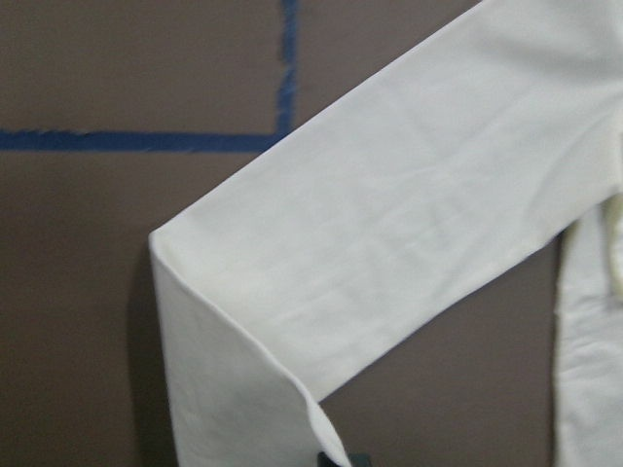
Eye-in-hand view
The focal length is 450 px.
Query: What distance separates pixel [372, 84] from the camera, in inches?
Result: approximately 8.9 inches
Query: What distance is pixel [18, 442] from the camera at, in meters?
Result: approximately 0.197 meters
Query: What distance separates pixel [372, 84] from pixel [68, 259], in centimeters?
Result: approximately 16.6 centimeters
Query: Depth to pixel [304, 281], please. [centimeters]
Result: approximately 21.8 centimeters
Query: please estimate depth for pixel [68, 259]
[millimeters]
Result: approximately 203 millimeters
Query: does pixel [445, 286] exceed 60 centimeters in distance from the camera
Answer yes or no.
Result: no
